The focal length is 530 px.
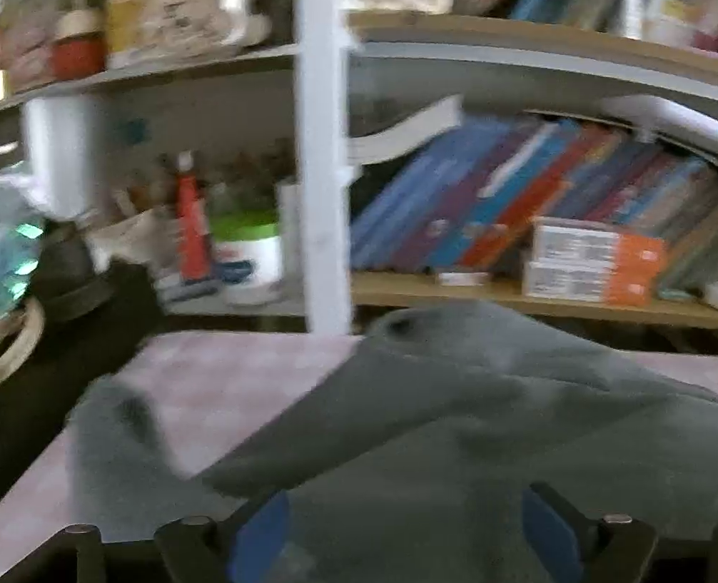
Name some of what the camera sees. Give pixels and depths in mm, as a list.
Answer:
- white shelf post (322,158): 502 mm
- grey fleece garment (479,429): 288 mm

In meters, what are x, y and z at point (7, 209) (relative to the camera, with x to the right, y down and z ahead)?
(-0.355, -0.094, 0.450)

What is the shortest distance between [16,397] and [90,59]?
410 mm

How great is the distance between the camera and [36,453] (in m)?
0.378

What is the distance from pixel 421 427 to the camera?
0.293 metres

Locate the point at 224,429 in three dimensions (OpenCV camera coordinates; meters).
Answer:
(-0.106, 0.105, 0.397)

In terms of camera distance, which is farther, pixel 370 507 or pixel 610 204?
pixel 610 204

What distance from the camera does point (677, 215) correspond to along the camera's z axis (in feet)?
1.812

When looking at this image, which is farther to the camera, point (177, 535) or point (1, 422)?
point (1, 422)

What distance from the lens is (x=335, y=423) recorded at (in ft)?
0.975

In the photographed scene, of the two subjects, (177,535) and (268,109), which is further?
(268,109)

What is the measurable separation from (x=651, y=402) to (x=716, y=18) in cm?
49.7

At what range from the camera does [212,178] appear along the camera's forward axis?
2.370ft

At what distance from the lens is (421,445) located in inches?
11.22

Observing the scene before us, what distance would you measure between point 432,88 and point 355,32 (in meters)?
0.212

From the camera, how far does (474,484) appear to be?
26.1 cm

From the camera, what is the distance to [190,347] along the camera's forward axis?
0.541 metres

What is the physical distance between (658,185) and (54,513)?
66.2cm
